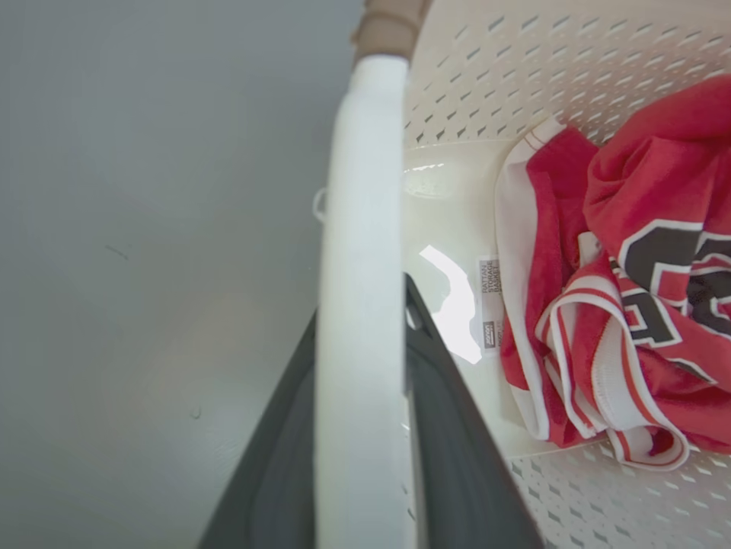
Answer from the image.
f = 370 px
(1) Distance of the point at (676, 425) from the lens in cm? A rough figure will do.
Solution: 16 cm.
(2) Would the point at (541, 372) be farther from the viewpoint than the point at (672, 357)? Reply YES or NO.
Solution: YES.
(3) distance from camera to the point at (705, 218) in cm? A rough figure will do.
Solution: 13 cm.
